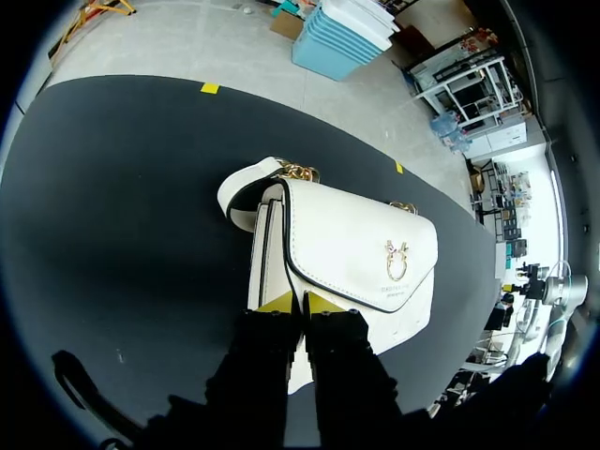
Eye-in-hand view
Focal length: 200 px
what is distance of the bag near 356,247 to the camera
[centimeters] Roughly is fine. 13 cm.
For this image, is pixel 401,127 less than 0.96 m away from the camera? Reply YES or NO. NO.
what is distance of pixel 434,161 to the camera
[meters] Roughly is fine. 2.07 m.
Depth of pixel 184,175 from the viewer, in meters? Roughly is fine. 0.13 m.
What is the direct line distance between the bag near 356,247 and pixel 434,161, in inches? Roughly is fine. 107 in.
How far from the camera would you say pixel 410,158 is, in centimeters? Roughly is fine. 169 cm.
